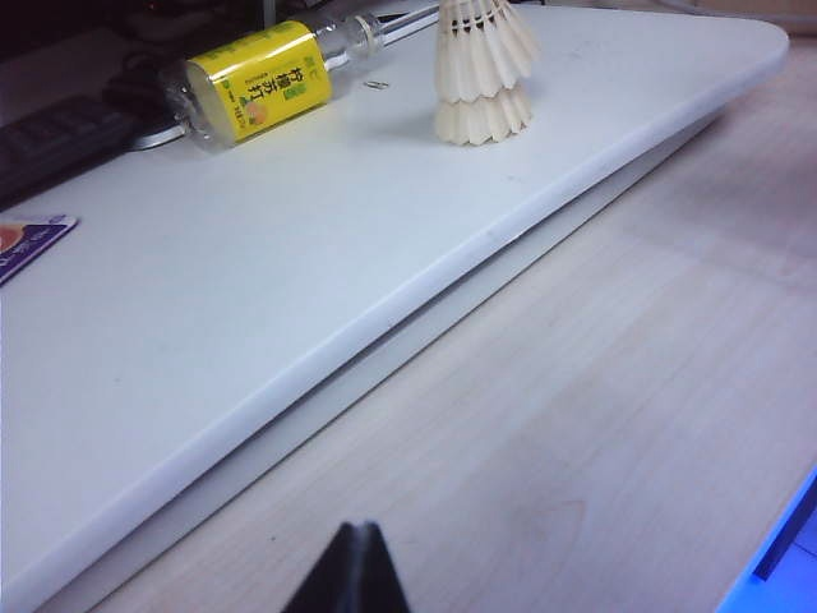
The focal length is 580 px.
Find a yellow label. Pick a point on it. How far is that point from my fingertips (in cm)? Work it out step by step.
Where the fingertips would meet: at (362, 540), depth ≈ 9.5 cm
Yellow label: at (268, 75), depth ≈ 40.8 cm
Forward = object depth - fingertip depth = 40.8 - 9.5 = 31.3 cm
Right of the fingertips ≈ -9.6 cm
Down from the fingertips ≈ -20.1 cm
Distance = √(forward² + right² + down²) = √(31.3² + (-9.6)² + (-20.1)²) = 38.4 cm
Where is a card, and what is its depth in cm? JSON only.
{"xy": [27, 236], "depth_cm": 36.0}
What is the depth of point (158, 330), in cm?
26.9
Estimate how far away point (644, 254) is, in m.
0.329
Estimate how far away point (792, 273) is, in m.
0.297
